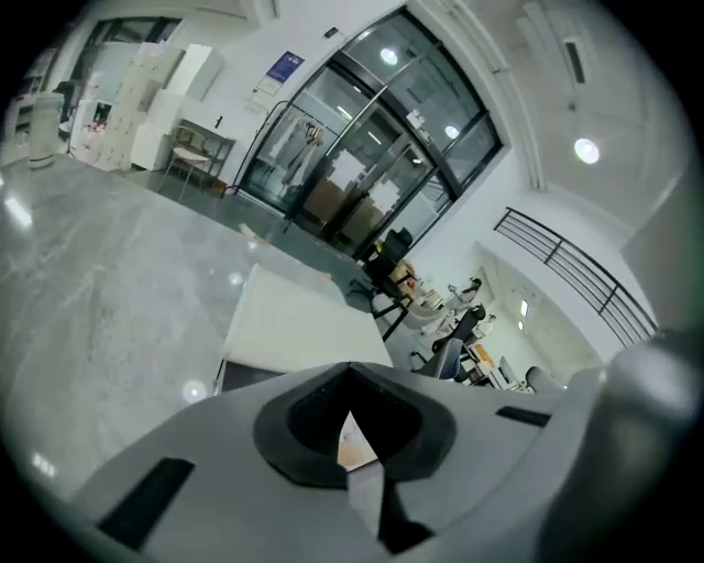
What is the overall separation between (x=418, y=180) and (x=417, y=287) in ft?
6.940

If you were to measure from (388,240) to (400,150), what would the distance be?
169.4 cm

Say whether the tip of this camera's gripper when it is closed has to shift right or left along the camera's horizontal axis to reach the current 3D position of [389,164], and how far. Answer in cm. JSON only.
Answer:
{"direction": "right", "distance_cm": 68.6}

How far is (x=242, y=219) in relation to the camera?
70.28 inches

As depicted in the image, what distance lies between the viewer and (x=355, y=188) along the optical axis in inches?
102.08

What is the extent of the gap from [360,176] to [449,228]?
2.078 metres

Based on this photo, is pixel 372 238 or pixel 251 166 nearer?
pixel 251 166

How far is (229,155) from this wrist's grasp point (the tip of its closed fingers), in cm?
281.9

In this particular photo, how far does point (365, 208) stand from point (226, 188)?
2255 mm

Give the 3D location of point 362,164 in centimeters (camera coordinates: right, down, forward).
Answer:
(22.1, -190.2, 235.1)

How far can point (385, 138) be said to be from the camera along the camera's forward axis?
2.122 meters

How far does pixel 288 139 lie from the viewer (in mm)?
1669

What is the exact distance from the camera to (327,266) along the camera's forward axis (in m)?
2.432

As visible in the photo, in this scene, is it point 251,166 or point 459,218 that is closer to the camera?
point 251,166

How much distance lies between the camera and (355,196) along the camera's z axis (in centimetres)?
268.3

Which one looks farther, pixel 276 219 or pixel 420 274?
pixel 420 274

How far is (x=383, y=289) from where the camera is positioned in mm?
1918

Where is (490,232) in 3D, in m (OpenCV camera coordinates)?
(3.359, -1.170, 3.157)

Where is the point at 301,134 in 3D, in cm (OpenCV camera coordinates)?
(-60.6, -190.8, 168.6)

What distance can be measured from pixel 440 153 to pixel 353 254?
260.9cm

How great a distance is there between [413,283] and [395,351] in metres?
1.507

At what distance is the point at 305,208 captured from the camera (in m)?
2.640

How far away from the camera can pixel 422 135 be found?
6.913 ft

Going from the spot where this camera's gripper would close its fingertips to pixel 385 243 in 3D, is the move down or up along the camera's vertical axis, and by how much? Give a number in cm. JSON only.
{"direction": "up", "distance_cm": 56.6}

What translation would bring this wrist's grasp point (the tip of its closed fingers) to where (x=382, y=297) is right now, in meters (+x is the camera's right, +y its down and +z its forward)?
(0.328, 0.107, 1.532)
